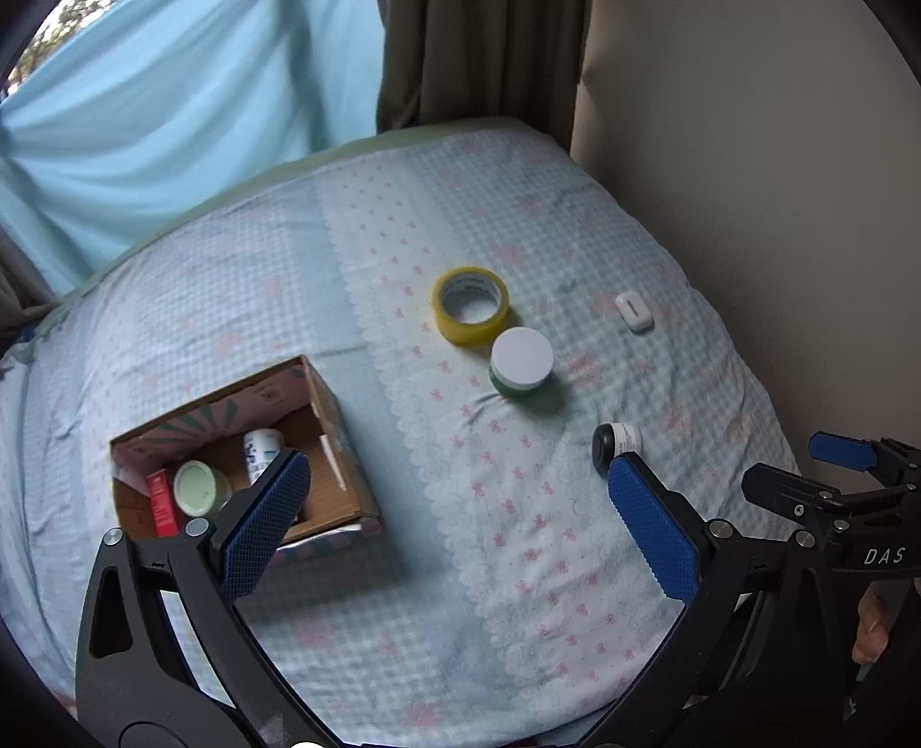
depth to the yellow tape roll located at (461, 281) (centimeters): 46.3
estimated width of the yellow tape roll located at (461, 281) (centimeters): 9.4
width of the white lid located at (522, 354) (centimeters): 6.9
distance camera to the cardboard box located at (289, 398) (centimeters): 36.8
